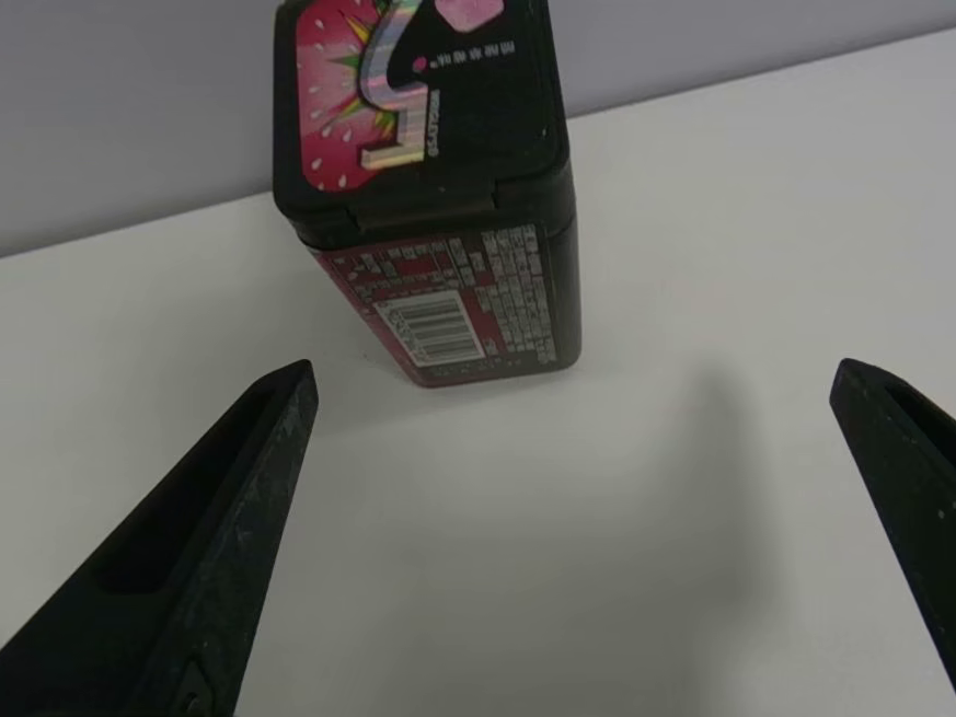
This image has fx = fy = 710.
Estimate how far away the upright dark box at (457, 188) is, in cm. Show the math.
Physical size ≈ 4.2 cm
Edge pixels: (272, 197), (573, 184)
Size in the image = √((573 − 272)² + (197 − 184)²) = 301 px
Depth = focal length × physical size ÷ size in the image = 710 × 4.2 ÷ 301 = 9.9 cm
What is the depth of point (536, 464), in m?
0.17
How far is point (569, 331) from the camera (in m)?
0.14
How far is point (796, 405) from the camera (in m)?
0.17
